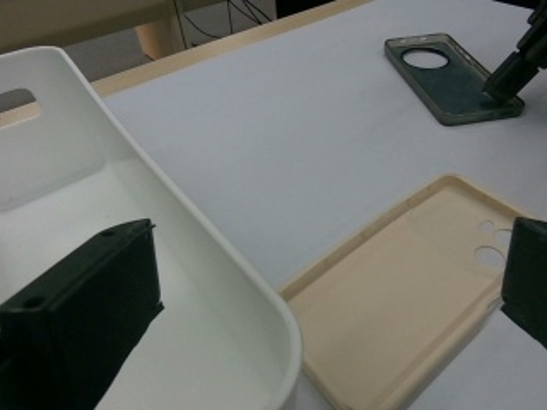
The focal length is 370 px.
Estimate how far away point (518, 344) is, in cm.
18.9
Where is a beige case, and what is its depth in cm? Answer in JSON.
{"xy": [392, 301], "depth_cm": 20.8}
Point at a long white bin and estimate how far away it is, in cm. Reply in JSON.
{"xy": [48, 178], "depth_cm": 28.5}
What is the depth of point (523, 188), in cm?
26.9
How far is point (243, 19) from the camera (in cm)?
220.6
